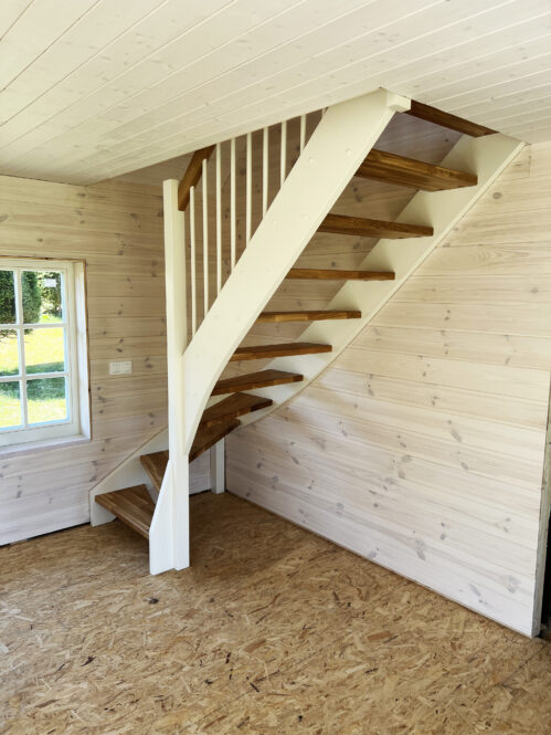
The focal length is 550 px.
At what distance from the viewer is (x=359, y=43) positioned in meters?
1.42

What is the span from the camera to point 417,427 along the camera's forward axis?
2.88 meters

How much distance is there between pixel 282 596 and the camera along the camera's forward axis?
9.38ft

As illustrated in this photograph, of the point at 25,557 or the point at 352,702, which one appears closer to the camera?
the point at 352,702

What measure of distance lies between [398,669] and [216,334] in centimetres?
167

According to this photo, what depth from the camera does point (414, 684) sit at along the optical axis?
7.30ft

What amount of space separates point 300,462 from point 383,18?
274cm

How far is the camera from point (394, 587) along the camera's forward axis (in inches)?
115

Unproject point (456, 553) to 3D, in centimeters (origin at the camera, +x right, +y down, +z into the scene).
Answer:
(90, 92, 274)

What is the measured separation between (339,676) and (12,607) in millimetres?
1649

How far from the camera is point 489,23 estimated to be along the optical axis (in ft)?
4.25

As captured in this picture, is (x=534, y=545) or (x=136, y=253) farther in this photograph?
(x=136, y=253)

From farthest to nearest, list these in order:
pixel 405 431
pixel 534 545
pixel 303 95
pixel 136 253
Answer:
1. pixel 136 253
2. pixel 405 431
3. pixel 534 545
4. pixel 303 95

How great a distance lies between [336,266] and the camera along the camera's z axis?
10.7 ft

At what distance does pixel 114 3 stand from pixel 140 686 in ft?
7.63

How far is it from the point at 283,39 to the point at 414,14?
1.11 ft

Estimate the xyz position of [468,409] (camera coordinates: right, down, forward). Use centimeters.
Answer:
(93, 20, 264)

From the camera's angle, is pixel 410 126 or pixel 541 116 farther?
pixel 410 126

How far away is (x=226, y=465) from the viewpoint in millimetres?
4266

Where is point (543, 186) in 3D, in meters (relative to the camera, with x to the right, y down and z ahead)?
(1.13, -0.76, 2.31)

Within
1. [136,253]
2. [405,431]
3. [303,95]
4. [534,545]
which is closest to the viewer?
[303,95]

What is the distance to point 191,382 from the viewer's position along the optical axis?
9.48ft

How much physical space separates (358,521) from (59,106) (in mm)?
2583
